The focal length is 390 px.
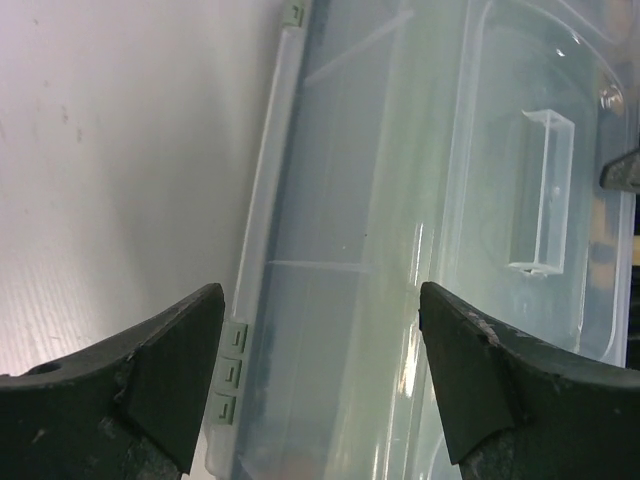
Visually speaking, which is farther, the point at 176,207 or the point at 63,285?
the point at 176,207

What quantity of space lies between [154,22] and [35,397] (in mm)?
326

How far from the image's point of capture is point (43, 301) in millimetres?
262

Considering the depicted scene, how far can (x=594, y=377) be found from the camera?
0.201 feet

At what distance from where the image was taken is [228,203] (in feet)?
1.070

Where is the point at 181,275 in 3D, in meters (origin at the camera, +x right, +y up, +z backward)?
(-0.114, -0.029, -0.307)

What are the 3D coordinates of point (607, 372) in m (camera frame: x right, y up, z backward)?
(0.048, -0.023, -0.066)

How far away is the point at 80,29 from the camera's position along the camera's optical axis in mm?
275

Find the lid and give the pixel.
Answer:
[420, 200]

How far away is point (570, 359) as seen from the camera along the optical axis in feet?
0.255

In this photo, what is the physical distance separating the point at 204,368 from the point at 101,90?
0.824ft

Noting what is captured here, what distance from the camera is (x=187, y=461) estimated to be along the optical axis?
107mm

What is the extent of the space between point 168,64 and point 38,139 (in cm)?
10.8

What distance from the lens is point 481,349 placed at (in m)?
0.089

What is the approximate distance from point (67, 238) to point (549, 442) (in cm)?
30.1

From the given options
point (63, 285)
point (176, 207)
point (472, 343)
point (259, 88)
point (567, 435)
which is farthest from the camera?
point (259, 88)

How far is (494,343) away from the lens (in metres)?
0.086

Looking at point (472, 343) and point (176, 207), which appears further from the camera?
point (176, 207)
